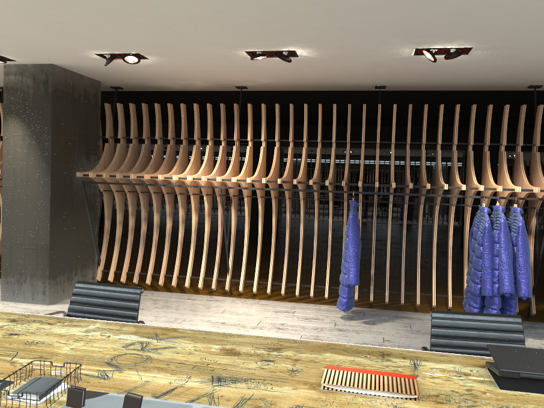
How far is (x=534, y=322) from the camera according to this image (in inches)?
244

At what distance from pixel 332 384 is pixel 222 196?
15.0 feet

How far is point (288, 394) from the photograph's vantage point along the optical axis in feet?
6.54

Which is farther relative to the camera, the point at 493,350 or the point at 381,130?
the point at 381,130

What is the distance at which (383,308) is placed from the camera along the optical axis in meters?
6.66

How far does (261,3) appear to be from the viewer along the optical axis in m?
3.74

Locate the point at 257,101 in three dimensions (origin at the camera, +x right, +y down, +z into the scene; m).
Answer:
(-0.26, -1.81, 9.43)

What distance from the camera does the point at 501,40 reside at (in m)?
4.52

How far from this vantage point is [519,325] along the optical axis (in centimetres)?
287

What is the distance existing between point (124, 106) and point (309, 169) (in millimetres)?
5098

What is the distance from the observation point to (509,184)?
237 inches

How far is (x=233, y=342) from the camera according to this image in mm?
2596

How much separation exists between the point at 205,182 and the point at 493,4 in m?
4.20

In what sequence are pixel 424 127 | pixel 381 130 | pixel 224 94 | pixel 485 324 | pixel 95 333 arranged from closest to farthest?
pixel 95 333
pixel 485 324
pixel 424 127
pixel 224 94
pixel 381 130

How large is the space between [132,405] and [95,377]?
0.45m

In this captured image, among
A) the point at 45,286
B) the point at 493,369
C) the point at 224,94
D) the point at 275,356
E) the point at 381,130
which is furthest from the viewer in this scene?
the point at 381,130

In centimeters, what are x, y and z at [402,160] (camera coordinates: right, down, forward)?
(322, -108, 1324)

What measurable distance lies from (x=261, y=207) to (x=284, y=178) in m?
0.75

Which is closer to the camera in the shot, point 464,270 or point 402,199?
point 464,270

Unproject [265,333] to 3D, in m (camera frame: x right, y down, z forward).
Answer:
(-0.07, 1.30, 5.34)

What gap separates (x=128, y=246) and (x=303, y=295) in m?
2.49

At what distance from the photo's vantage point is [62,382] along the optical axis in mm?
2003

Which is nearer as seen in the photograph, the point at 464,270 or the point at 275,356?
the point at 275,356
